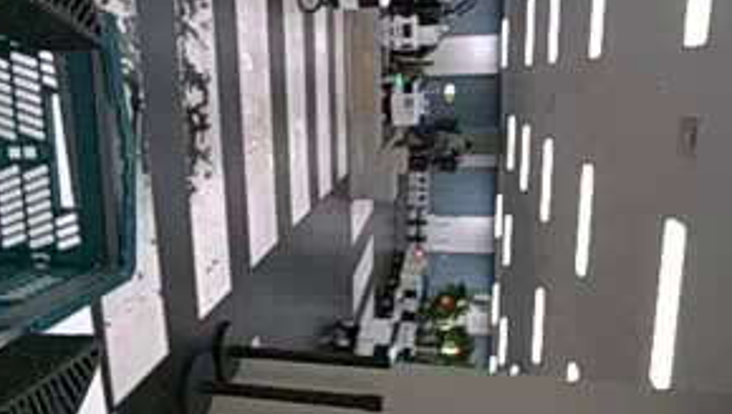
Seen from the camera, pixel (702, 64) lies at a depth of 361.8 cm.
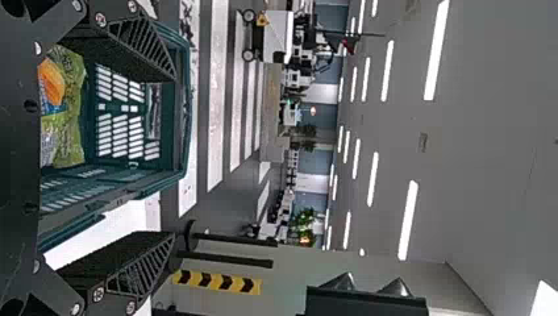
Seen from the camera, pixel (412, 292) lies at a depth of 249.5 cm.
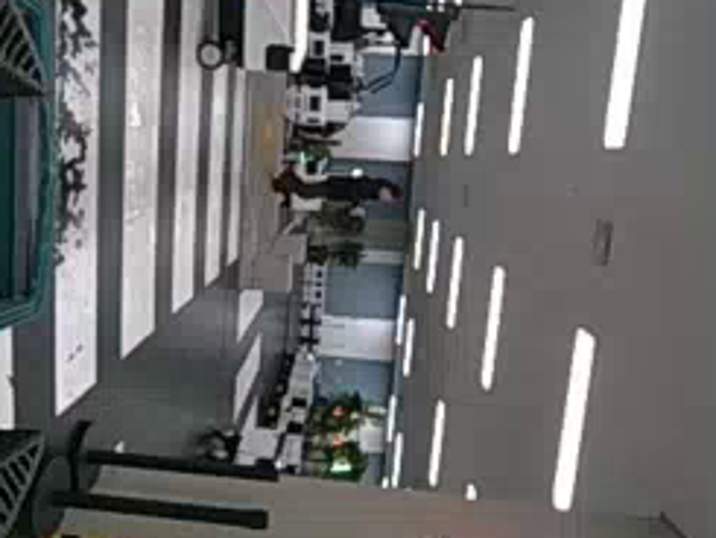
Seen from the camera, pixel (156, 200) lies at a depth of 351.2 cm.
